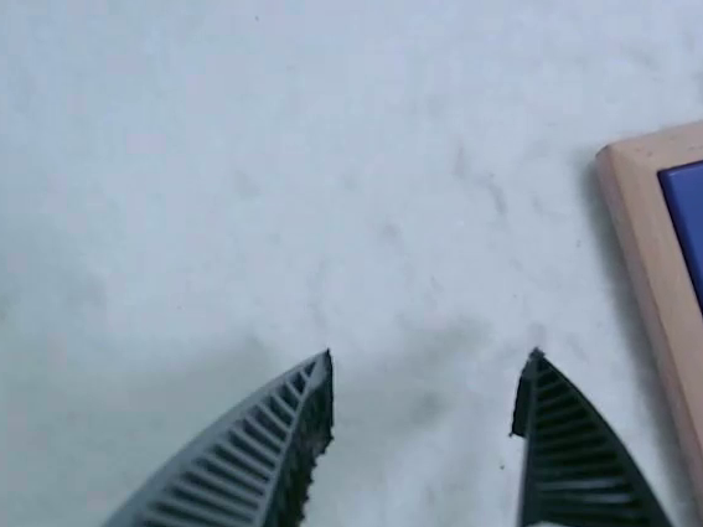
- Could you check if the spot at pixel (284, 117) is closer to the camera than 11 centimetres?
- no
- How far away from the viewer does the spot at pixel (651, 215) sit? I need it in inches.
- 6 inches
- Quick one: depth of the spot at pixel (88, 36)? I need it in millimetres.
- 173 millimetres
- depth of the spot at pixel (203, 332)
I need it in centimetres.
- 15 centimetres
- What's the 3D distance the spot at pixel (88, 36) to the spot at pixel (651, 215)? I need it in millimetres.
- 168 millimetres
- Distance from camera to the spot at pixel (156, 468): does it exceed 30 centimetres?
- no
